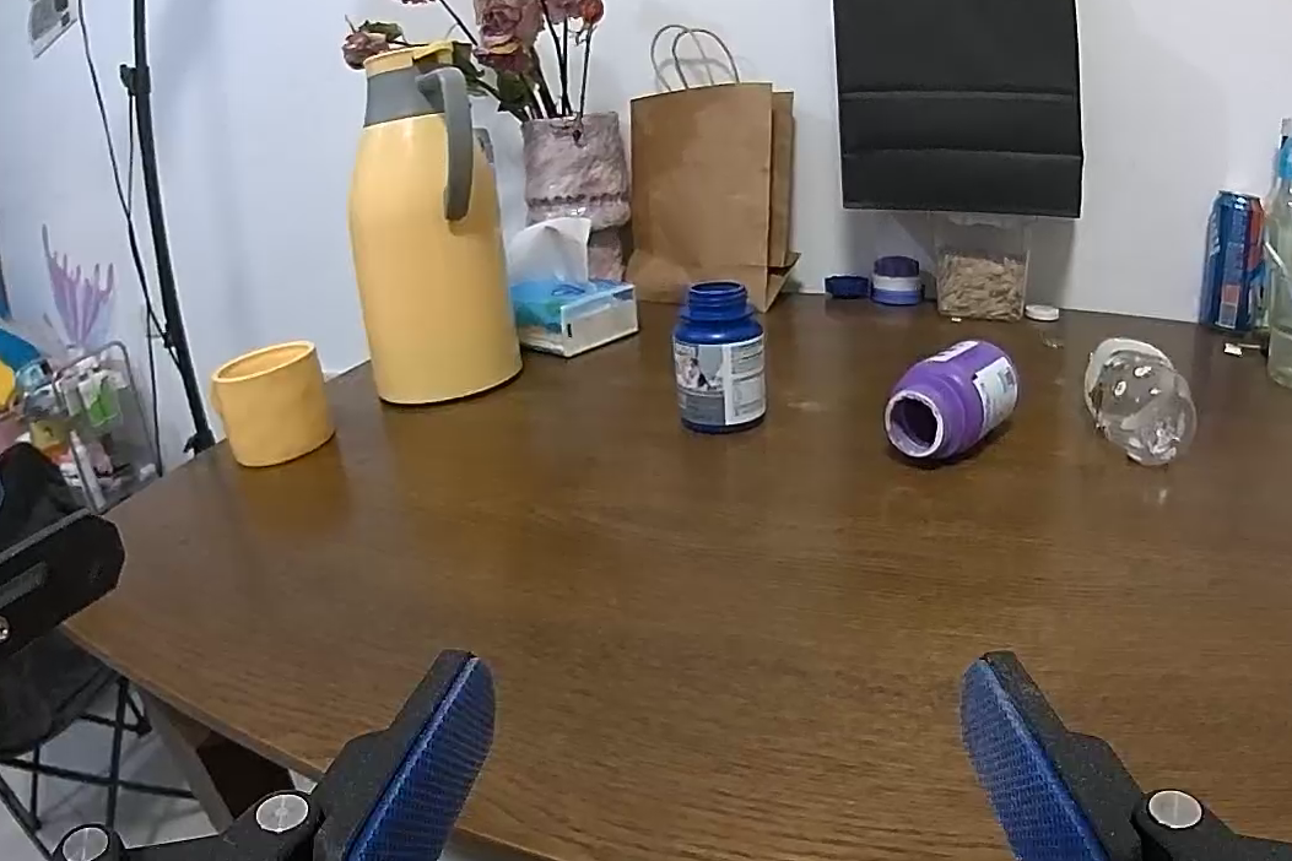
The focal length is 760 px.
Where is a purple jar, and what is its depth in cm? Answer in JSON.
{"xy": [960, 394], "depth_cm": 44.3}
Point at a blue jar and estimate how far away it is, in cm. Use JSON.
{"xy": [722, 339], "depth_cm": 50.0}
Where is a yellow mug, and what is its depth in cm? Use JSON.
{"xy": [271, 394], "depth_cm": 49.9}
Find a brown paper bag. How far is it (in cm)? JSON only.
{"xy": [708, 151], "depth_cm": 81.9}
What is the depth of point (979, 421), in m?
0.452
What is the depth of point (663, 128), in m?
0.846
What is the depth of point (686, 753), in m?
0.265
